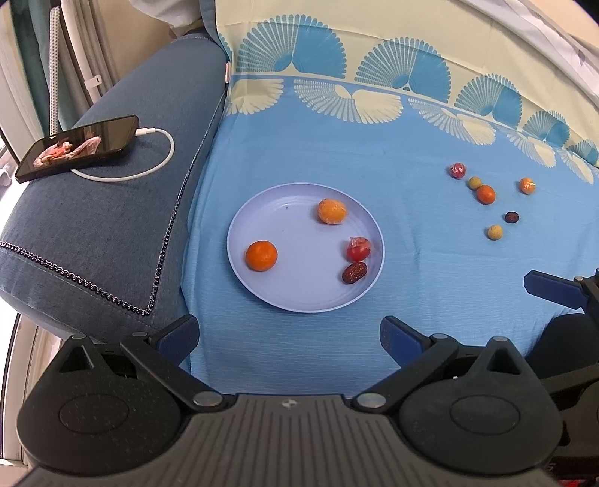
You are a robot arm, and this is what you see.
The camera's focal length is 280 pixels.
width of the lilac plate at <304, 281> in scene: 19.8 centimeters
farther from camera (the phone at <86, 146> vs the lilac plate at <304, 281>): the lilac plate
the red fruit at <358, 247> measured width: 3.1 centimeters
